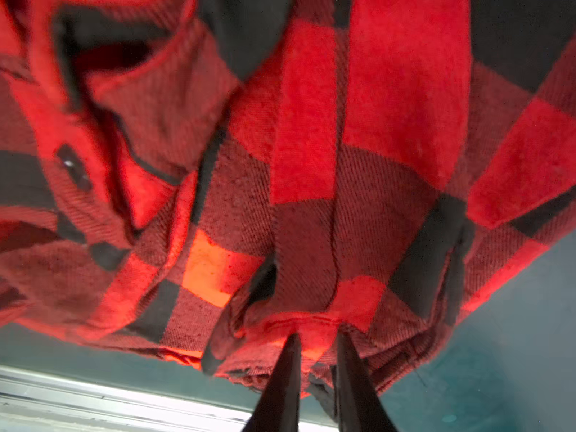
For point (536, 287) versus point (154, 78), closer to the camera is point (154, 78).
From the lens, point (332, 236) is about 80 mm away.
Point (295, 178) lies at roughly 71 mm from the camera.
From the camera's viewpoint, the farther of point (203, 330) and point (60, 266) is point (203, 330).
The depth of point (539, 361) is 134 mm.
